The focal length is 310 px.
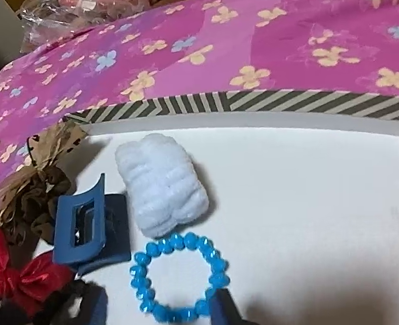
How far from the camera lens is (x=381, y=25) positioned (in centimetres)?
30.4

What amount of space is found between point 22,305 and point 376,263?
237 mm

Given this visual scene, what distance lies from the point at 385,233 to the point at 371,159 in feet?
0.187

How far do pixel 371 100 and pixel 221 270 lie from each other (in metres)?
0.155

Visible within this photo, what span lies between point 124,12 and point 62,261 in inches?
27.51

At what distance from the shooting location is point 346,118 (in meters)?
0.205

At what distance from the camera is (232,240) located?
0.186m

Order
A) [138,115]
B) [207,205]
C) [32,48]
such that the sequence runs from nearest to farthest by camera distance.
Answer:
[207,205] → [138,115] → [32,48]

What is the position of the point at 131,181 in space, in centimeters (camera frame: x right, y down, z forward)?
(-4.6, 1.2, 20.1)

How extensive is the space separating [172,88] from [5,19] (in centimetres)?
143.3

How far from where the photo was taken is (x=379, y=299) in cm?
13.3

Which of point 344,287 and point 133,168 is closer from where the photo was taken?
point 344,287

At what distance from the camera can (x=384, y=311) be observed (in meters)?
0.127

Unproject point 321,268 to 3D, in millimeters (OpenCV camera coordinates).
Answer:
(71, 57, 156)

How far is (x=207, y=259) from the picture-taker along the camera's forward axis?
17.9cm

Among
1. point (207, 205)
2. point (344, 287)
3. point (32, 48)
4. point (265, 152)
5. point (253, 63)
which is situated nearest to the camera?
point (344, 287)

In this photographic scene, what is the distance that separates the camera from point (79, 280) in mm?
195

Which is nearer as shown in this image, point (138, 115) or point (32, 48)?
point (138, 115)

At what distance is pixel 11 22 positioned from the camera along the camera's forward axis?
1204 mm

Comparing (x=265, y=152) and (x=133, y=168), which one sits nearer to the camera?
(x=133, y=168)

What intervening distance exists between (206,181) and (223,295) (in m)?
0.123

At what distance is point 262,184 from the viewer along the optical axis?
8.18 inches

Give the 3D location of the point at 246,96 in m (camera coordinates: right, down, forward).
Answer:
(0.037, -0.050, 0.227)
